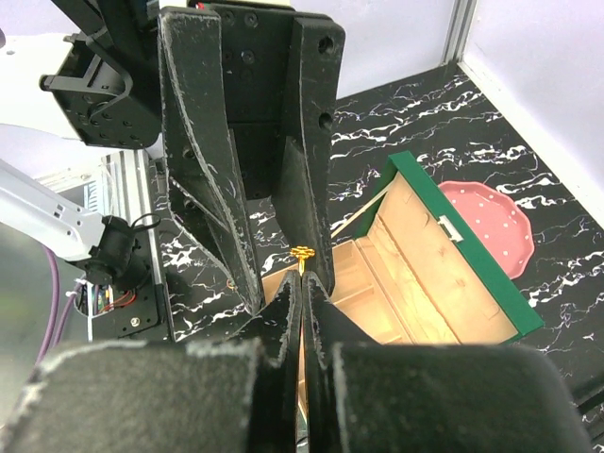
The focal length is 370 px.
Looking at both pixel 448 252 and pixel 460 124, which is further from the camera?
pixel 460 124

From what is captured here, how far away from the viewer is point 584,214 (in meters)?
0.605

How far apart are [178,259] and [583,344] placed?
2.084 feet

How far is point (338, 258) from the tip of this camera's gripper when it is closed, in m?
0.440

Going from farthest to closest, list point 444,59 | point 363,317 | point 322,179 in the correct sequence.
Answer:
point 444,59 → point 322,179 → point 363,317

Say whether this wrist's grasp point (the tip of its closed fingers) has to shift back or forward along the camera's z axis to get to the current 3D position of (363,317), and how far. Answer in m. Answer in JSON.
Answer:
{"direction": "back", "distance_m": 0.054}

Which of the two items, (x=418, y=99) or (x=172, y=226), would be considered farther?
(x=418, y=99)

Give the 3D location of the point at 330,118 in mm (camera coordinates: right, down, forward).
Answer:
(11, -51, 169)

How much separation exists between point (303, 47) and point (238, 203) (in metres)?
0.070

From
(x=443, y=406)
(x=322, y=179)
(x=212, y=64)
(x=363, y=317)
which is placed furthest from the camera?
(x=322, y=179)

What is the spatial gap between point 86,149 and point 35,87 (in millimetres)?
594

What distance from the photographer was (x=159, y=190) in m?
0.727

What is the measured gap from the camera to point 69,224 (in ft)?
1.501

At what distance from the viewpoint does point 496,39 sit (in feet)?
2.358

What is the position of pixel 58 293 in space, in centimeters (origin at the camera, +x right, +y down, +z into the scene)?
(-42.8, 11.0, 63.1)

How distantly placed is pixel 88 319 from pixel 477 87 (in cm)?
86.6

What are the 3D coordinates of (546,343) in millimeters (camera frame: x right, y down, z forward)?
(340, 159, 516)

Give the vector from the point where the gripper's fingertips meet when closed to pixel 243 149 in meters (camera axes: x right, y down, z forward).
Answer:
(-0.029, -0.059, 0.034)

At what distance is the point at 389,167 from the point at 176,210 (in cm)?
31.1

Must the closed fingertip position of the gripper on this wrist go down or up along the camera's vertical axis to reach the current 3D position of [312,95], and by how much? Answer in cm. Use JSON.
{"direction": "up", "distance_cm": 7.9}

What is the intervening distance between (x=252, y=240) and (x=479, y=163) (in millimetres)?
636

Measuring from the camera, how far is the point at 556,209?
24.24 inches

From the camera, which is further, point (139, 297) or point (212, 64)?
point (139, 297)

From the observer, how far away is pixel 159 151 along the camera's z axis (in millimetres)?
802

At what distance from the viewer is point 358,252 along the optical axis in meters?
0.551

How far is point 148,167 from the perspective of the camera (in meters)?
0.761

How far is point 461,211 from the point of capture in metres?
0.621
